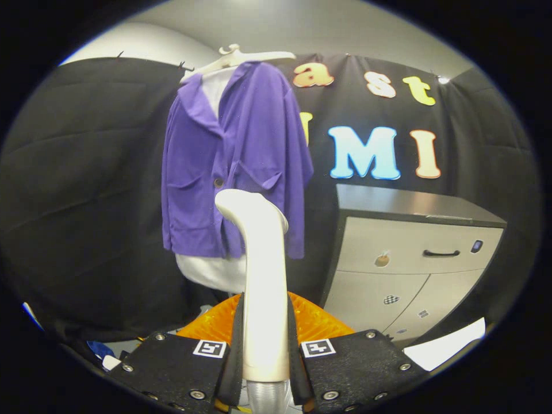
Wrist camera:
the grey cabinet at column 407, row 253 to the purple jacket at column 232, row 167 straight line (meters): 0.41
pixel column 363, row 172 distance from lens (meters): 0.82
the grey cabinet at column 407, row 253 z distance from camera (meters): 0.31
